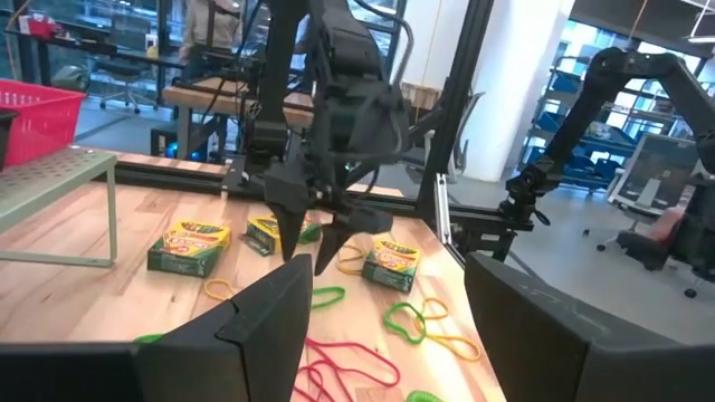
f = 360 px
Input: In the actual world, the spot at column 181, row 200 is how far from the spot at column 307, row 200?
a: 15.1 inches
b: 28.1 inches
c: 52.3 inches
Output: a: 15.1 inches
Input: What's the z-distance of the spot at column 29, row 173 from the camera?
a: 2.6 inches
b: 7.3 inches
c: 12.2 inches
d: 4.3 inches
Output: c: 12.2 inches
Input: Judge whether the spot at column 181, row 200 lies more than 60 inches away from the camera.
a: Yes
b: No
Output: b: No
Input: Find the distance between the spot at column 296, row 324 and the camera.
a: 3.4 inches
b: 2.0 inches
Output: a: 3.4 inches
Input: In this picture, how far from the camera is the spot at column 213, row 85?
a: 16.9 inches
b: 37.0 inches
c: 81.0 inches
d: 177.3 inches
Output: c: 81.0 inches
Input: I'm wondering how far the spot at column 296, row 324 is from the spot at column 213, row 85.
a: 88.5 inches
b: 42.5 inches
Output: a: 88.5 inches
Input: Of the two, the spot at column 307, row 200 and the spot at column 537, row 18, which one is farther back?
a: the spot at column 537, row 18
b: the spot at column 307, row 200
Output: a: the spot at column 537, row 18
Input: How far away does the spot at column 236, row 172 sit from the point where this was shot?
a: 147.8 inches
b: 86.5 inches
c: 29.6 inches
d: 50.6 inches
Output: c: 29.6 inches
